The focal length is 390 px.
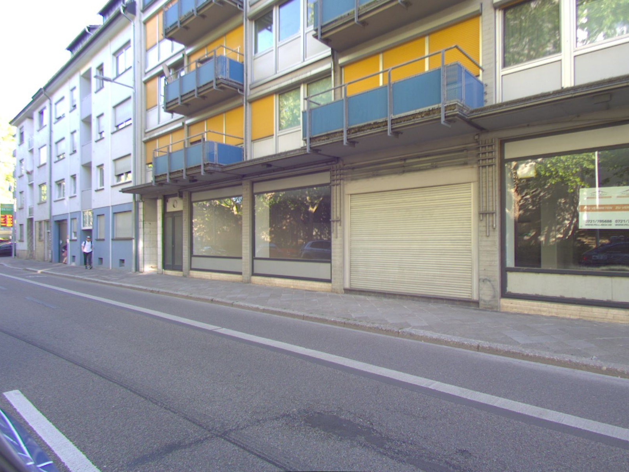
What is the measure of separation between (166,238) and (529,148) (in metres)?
14.5

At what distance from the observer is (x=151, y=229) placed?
62.1 feet

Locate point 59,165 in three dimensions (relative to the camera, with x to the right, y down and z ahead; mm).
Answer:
(-18040, -4865, 28228)

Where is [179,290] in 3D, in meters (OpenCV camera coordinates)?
(-4.20, 1.67, 12.38)

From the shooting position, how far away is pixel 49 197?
29.7 meters

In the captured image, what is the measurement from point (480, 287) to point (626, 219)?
269cm

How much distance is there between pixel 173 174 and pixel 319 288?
6.84 m

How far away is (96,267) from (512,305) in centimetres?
2228

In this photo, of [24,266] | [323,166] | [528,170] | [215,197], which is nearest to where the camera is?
[528,170]

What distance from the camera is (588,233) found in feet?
57.5

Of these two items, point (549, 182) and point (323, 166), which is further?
point (549, 182)

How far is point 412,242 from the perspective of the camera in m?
9.10

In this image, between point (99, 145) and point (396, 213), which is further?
point (99, 145)

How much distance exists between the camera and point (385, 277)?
9614 mm

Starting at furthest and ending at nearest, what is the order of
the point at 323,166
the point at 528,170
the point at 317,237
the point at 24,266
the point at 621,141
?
1. the point at 24,266
2. the point at 317,237
3. the point at 323,166
4. the point at 528,170
5. the point at 621,141

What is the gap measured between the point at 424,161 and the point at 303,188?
391cm

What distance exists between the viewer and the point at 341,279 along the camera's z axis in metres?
10.5

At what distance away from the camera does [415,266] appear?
906 centimetres

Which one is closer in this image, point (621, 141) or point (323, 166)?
point (621, 141)

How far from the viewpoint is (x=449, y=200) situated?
8.49m

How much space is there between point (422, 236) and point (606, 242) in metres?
14.1

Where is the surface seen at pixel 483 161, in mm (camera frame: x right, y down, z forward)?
(3441, -1472, 7893)

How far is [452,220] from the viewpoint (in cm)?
847
